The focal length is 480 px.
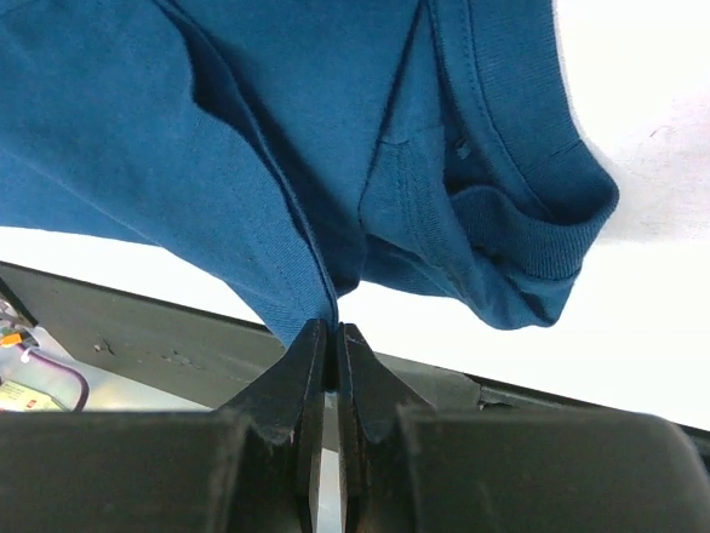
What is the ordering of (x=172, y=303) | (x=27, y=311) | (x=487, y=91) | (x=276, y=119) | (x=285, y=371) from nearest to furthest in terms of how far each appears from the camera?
1. (x=285, y=371)
2. (x=487, y=91)
3. (x=276, y=119)
4. (x=172, y=303)
5. (x=27, y=311)

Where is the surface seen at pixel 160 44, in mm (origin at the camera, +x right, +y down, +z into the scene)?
(-58, -66, 140)

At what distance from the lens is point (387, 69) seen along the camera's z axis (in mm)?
118

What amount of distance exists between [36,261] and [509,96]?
1.155 feet

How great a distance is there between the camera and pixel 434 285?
16.9 centimetres

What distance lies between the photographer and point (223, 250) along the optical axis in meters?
0.166

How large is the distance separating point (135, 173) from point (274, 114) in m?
0.065

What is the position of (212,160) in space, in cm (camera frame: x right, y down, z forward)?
(-4.5, -3.4, 15.1)

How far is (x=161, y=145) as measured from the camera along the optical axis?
0.160 meters

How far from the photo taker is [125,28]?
0.466 feet

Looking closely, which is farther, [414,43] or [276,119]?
[276,119]

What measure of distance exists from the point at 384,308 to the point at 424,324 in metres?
0.018

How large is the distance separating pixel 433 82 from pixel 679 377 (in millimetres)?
134

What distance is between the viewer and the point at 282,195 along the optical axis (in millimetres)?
141

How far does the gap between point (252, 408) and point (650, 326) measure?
137mm

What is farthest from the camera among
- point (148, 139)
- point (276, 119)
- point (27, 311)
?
point (27, 311)

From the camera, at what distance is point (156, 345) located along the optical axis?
0.356 metres

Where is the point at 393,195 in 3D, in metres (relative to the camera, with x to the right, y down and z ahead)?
(0.010, -0.019, 0.132)

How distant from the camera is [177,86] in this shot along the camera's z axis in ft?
0.475

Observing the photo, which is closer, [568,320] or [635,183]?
[635,183]

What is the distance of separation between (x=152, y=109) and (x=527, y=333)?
0.156 m

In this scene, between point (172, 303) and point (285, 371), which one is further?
point (172, 303)

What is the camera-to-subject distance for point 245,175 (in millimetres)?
146
